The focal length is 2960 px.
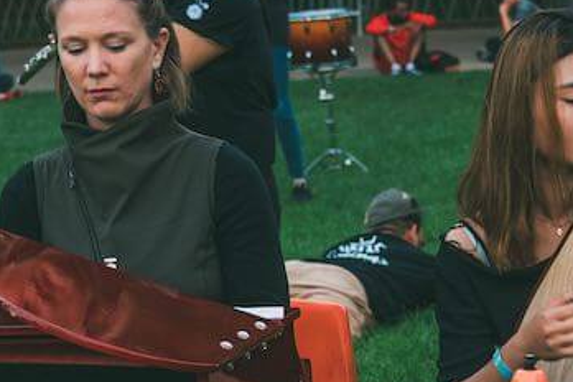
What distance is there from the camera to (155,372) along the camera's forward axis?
4.21 metres

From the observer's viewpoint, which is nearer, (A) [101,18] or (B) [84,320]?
(B) [84,320]

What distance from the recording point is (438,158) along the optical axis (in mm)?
19120

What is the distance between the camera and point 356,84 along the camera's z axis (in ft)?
88.4

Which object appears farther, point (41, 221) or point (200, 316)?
point (41, 221)

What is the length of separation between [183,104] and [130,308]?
1198 millimetres

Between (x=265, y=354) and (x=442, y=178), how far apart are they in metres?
13.2

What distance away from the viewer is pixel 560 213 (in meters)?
5.40

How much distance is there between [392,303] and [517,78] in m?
6.25

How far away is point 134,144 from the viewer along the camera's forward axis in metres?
5.37

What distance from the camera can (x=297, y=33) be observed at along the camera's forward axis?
699 inches

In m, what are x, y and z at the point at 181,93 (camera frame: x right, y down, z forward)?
(-0.20, -0.19, 5.62)

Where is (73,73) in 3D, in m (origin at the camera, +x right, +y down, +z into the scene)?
(-0.39, -0.22, 5.42)

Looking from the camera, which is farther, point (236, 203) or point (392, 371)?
point (392, 371)

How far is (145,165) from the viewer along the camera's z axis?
537 centimetres

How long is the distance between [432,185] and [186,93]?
1186cm

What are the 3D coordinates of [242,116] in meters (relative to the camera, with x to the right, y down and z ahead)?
(-0.12, -0.21, 8.21)

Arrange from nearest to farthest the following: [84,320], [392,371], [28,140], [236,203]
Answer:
[84,320] < [236,203] < [392,371] < [28,140]

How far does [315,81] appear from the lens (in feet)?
90.3

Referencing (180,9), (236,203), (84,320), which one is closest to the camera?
(84,320)

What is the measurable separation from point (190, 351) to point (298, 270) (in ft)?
23.0

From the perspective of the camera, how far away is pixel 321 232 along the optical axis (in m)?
15.2

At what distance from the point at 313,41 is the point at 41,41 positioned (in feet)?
64.6
